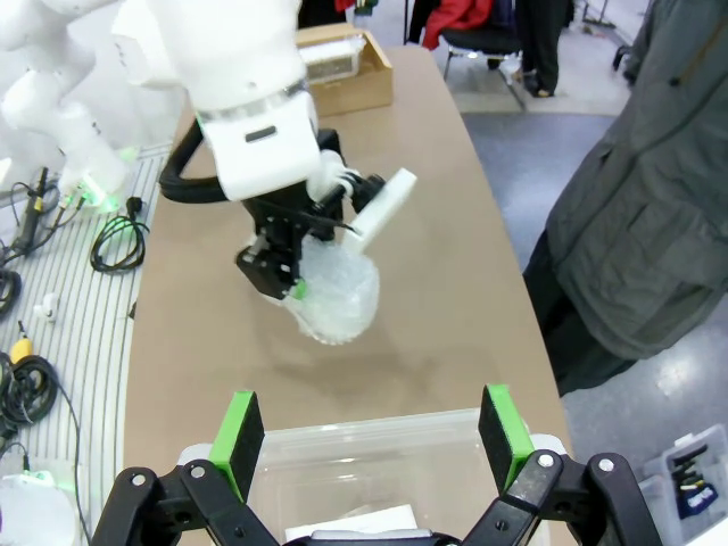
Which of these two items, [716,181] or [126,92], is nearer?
[716,181]

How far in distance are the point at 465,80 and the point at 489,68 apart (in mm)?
263

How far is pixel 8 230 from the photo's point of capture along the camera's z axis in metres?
0.88

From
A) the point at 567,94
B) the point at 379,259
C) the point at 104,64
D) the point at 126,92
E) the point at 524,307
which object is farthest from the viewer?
the point at 567,94

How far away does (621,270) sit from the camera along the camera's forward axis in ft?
1.88

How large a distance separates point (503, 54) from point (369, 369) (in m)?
2.03

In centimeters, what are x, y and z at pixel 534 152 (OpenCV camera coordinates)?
(89.4, -67.4, 199.4)

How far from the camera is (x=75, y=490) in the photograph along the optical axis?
1.784 ft

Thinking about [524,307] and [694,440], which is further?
[694,440]

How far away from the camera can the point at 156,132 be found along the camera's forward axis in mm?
1944

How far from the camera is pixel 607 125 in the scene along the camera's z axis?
2.14 meters

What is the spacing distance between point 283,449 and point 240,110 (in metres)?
0.34

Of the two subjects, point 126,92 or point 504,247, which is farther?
point 126,92

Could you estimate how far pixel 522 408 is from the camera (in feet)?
1.61

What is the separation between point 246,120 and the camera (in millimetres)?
255

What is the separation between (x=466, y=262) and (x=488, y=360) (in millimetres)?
154

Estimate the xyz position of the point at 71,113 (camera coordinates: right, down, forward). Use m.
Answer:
(-0.647, -0.371, 0.699)

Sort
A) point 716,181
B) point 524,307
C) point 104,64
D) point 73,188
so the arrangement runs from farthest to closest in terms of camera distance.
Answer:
point 104,64 → point 73,188 → point 524,307 → point 716,181

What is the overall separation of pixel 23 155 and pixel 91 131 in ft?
5.02

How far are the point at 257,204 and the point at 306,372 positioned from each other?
281mm

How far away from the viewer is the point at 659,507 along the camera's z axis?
1015 mm

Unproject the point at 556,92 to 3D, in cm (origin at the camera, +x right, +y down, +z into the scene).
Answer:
(125.0, -122.3, 230.5)

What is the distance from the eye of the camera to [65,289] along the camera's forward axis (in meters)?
0.77
